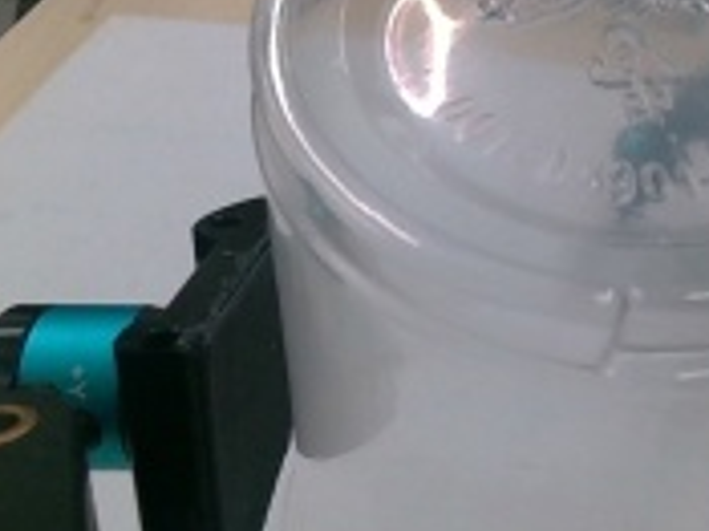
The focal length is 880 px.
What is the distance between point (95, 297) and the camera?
0.408m

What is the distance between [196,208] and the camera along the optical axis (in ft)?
1.480

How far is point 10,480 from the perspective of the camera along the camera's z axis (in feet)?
0.220

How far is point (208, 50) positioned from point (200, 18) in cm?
7.4

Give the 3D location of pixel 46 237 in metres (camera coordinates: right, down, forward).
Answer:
(-0.145, -0.014, 0.440)

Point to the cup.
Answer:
(617, 147)

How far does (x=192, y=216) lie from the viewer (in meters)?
0.448

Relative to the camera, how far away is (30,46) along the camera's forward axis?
1.994 feet

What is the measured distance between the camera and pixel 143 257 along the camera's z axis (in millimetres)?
426

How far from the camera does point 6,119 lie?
21.30 inches

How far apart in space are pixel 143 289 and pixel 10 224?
0.086m

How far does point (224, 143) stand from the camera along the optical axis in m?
0.490

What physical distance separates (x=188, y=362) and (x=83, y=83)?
19.62 inches

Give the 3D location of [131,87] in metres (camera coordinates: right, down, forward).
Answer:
(-0.129, -0.105, 0.536)
